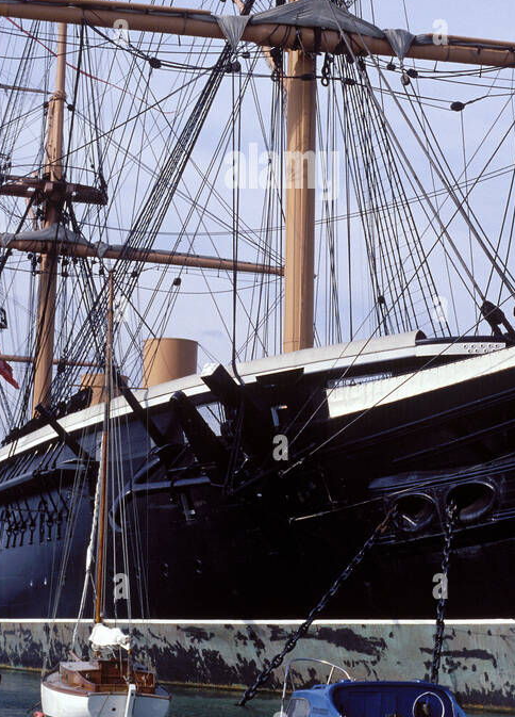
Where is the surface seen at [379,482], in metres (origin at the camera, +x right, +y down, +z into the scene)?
(2.14, 2.15, 26.35)

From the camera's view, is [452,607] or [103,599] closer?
[452,607]

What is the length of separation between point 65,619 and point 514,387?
15490 millimetres

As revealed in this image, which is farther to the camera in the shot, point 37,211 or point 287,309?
point 37,211

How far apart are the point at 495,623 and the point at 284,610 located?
4.40 meters

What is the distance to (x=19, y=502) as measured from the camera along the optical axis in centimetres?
3984

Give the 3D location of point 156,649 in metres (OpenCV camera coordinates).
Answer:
(-2.10, 6.04, 31.79)

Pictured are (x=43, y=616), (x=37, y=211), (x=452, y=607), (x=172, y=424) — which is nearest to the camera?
(x=452, y=607)

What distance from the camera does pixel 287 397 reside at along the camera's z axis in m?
27.2

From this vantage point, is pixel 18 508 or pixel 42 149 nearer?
pixel 18 508

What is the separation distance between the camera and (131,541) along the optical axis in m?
31.8

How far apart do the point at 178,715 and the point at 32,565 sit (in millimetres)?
10191

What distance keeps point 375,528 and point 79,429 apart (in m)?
10.6

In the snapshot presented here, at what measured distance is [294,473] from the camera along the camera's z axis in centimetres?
2693

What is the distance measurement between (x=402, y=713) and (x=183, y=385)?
11861 mm

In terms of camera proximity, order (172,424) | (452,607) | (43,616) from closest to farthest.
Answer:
(452,607) → (172,424) → (43,616)

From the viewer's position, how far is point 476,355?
25089 millimetres

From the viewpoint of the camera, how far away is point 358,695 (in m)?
18.7

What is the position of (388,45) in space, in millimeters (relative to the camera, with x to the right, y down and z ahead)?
(2999, -7125, 33410)

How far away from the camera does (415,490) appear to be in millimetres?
25774

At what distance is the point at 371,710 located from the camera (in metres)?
18.7

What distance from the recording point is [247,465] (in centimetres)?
2728

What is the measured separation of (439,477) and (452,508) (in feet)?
1.89
